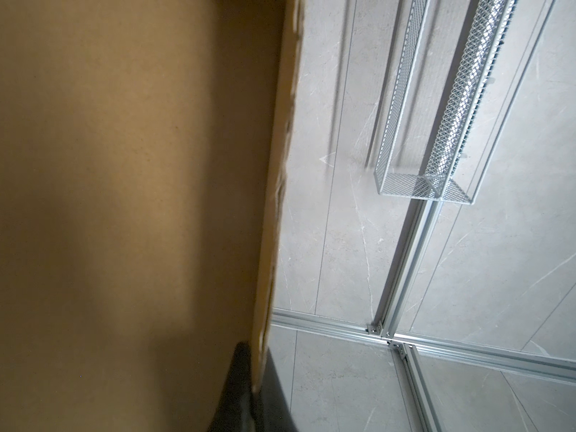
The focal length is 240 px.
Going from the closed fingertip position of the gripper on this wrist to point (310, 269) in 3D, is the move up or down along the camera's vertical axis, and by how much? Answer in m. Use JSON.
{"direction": "down", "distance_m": 0.081}

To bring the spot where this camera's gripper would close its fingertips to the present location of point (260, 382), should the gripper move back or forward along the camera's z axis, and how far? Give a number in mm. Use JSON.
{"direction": "back", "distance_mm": 23}

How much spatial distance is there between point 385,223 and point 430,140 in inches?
6.88

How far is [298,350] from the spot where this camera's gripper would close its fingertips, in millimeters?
643

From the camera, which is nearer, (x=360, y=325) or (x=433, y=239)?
(x=433, y=239)

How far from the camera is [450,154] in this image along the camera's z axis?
18.13 inches

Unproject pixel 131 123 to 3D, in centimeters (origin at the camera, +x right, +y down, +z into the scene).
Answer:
(-5.7, -3.2, 8.1)

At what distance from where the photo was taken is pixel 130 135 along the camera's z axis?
83mm

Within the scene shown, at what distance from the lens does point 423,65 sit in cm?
43.8

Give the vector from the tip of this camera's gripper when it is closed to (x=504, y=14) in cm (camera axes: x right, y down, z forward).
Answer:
(28.9, -29.5, 26.7)

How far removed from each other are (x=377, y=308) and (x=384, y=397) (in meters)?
0.186

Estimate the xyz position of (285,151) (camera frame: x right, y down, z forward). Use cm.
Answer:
(-0.2, -1.8, 7.3)

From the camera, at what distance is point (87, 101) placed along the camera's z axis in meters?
0.077

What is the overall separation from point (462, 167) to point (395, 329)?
1.332ft

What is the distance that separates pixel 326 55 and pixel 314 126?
111 mm

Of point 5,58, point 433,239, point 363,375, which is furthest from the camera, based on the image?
point 363,375

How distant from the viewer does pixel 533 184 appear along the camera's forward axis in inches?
20.00

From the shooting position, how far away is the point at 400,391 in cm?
61.7

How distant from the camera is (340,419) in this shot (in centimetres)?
54.9

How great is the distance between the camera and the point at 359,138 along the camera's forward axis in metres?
0.495

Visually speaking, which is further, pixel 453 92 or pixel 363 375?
pixel 363 375

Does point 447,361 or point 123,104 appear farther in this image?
point 447,361

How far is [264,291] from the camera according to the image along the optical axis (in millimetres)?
82

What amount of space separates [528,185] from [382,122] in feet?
0.929

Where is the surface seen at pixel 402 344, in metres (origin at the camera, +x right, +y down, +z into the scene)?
(0.295, 0.321, 0.692)

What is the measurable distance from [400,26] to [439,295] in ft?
1.798

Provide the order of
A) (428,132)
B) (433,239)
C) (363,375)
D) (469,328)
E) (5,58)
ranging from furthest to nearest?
1. (469,328)
2. (363,375)
3. (433,239)
4. (428,132)
5. (5,58)
